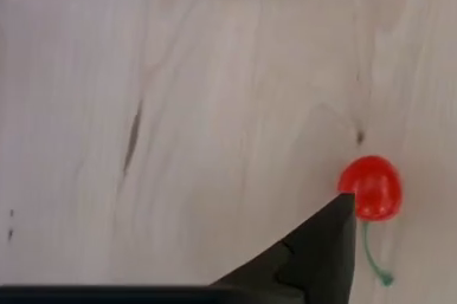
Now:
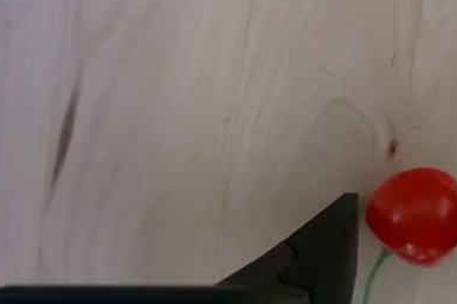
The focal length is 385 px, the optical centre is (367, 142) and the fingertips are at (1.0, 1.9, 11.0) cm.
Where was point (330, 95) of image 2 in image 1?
[315, 102]
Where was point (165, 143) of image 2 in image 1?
[201, 143]
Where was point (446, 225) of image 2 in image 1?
[391, 194]
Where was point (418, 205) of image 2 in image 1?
[370, 181]
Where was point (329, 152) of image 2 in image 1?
[316, 141]
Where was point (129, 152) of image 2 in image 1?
[176, 150]
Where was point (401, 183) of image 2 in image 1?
[358, 167]
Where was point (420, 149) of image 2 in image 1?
[379, 137]
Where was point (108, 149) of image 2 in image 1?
[162, 149]
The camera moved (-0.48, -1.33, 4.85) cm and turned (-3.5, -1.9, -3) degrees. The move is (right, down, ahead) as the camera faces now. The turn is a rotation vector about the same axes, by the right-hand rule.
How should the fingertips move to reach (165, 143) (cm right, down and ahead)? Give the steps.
Same point in image 1: (201, 143)
Lens distortion: small
Without the rotation = (201, 143) rotated by (3.5, 1.9, 3) degrees = (216, 111)
Disparity in x = 216 − 165 = 51 px
Pixels from centre = 216 − 367 = -151 px
Depth = (focal length × move right − pixels from centre × move ahead) ÷ disparity = (385 × (-0.48) − (-151) × 4.85) ÷ 51 = (-184.8 − (-732.35)) ÷ 51 = 547.55 ÷ 51 = 10.7 cm
Right of the camera = (x − centre x) × depth ÷ focal length = (165 − 367) × 10.7 ÷ 385 = -5.6 cm
Down from the camera = (y − centre y) × depth ÷ focal length = (143 − 142) × 10.7 ÷ 385 = 0.0 cm
From the fingertips = (right, down, depth) − fingertips = (-5.6, 0.0, 10.7) − (1.0, 1.9, 11.0) = (-6.6, -1.9, -0.3) cm
Is that point where the fingertips would close? no
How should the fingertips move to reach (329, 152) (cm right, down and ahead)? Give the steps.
Same point in image 1: (316, 141)
Lens distortion: small
Without the rotation = (316, 141) rotated by (3.5, 1.9, 3) degrees = (330, 115)
Disparity in y = 115 − 152 = -37 px
Pixels from centre = 115 − 142 = -27 px
Depth = (focal length × move down − pixels from centre × move ahead) ÷ disparity = (385 × (-1.33) − (-27) × 4.85) ÷ (-37) = (-512.05 − (-130.95)) ÷ (-37) = -381.1 ÷ (-37) = 10.3 cm
Right of the camera = (x − centre x) × depth ÷ focal length = (329 − 367) × 10.3 ÷ 385 = -1.0 cm
Down from the camera = (y − centre y) × depth ÷ focal length = (152 − 142) × 10.3 ÷ 385 = 0.3 cm
From the fingertips = (right, down, depth) − fingertips = (-1.0, 0.3, 10.3) − (1.0, 1.9, 11.0) = (-2.0, -1.6, -0.7) cm
Is that point where the fingertips would close? maybe
